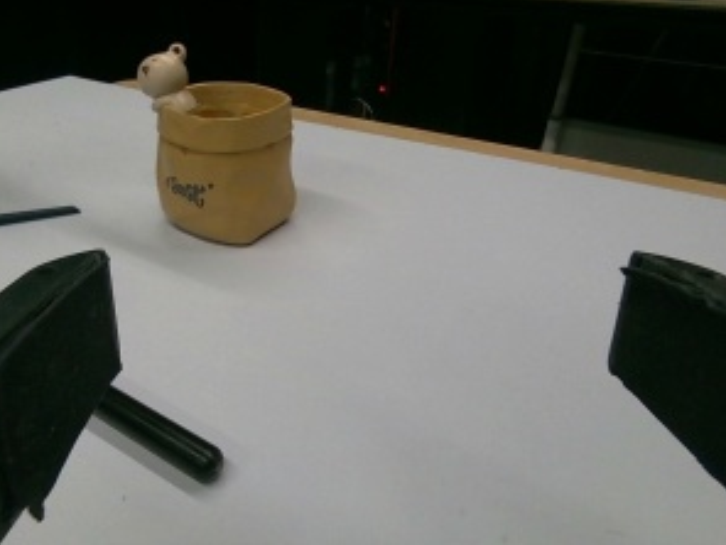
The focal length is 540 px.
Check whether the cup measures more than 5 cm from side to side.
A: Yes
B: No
A
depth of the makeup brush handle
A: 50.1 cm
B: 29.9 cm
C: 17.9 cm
C
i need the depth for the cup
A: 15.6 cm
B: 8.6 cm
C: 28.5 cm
C
